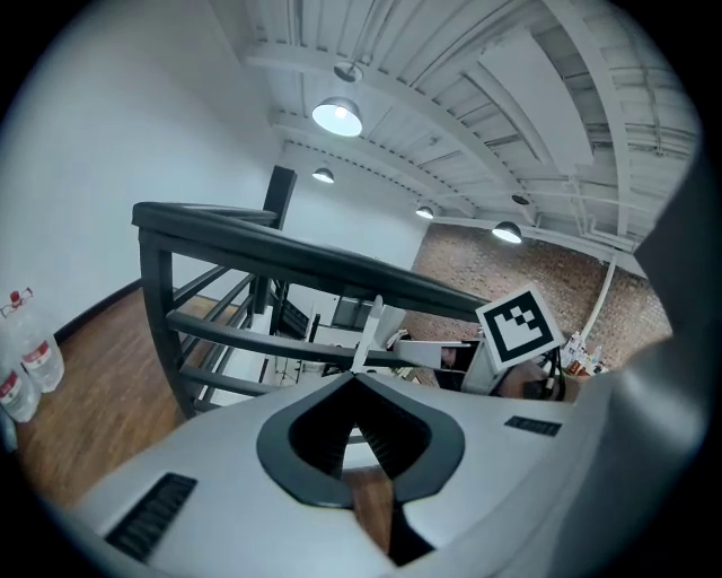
Along the camera's viewing axis, the surface at (231,150) is 6.3 ft out.
The estimated depth of the surface at (416,193) from the camera is 18.0 ft.
Seen from the camera, the surface at (370,178) lies at a depth of 16.4 ft.
The image puts the surface at (264,161) at a depth of 10.7 ft.
